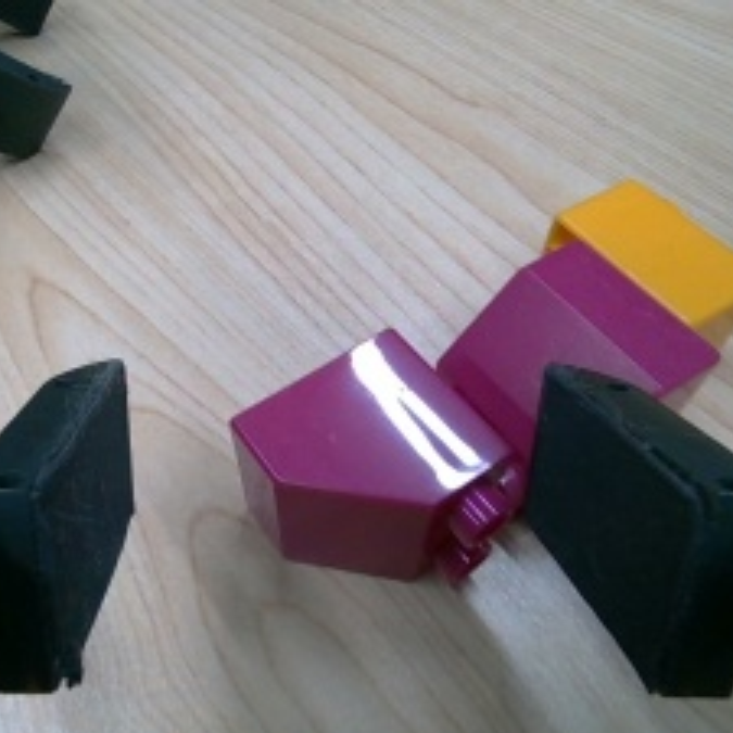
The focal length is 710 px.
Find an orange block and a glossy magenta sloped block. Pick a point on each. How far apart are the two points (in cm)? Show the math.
Orange block: pixel (708, 285), depth ~ 11.7 cm
Glossy magenta sloped block: pixel (382, 480), depth ~ 10.0 cm
Gap in the image plane ~ 6.4 cm
Depth gap = 11.7 - 10.0 = 1.7 cm
Total distance = sqrt(gap in the image plane**2 + depth gap**2) = sqrt(6.4**2 + 1.7**2) = 6.6 cm
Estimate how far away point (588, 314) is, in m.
0.114
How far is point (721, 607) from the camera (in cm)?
7.0
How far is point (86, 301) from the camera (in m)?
0.167
